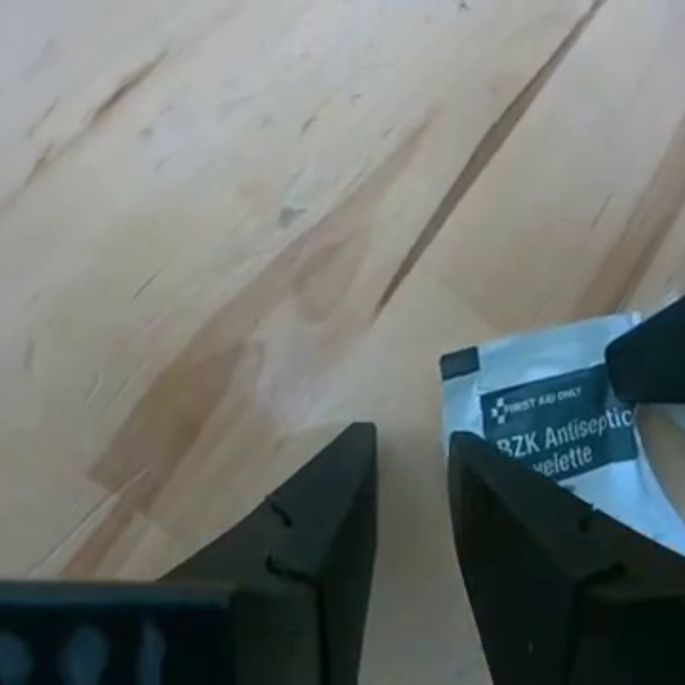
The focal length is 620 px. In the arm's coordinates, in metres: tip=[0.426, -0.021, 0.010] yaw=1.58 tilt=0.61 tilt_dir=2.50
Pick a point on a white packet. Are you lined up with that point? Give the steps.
White packet: at (529, 398)
Going straight down, the gripper lands at: (402, 454)
Error right in the picture: about 0.026 m
Error up in the picture: about 0.011 m
Picture right, in the arm's axes = (cos(yaw), sin(yaw)) = (cos(1.58), sin(1.58)) = (-0.009, 1.000)
Picture up, in the arm's axes = (-sin(yaw), cos(yaw)) = (-1.000, -0.009)
Move = error right * picture right + error up * picture up = 0.026 * (-0.009, 1.000) + 0.011 * (-1.000, -0.009) = (-0.011, 0.026) m
Goal = tip + move = (0.426, -0.021) + (-0.011, 0.026) = (0.415, 0.005) m
Length of the move = sqrt((-0.011)^2 + 0.026^2) = 0.028 m
Lined up (within 0.02 m)? 0.028 >= 0.02, so no
